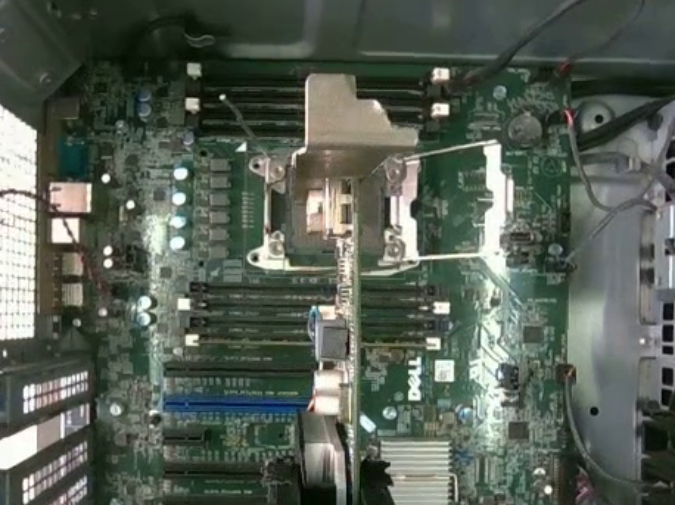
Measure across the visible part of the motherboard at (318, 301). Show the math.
Physical size: about 29.8 cm
Edges: (63, 305), (567, 299)
Apparent size = sqrt((567 - 63)^2 + (305 - 299)^2) = 504 px
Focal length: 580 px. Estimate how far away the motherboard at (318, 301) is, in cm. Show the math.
Distance from the camera = focal length * physical size / apparent size = 580 * 29.8 / 504 = 34.3 cm
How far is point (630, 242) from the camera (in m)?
0.362
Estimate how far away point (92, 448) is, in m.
0.344
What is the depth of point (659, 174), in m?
0.349
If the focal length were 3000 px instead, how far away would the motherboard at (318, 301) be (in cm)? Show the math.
Distance from the camera = focal length * physical size / apparent size = 3000 * 29.8 / 504 = 177.4 cm
